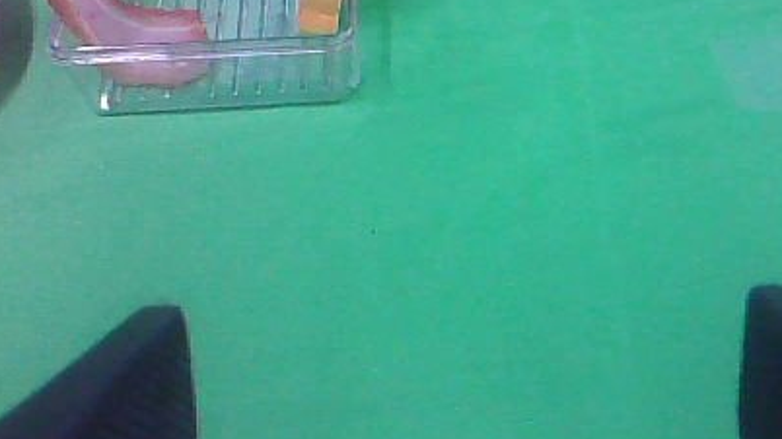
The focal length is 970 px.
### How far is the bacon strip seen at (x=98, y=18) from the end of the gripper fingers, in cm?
37.9

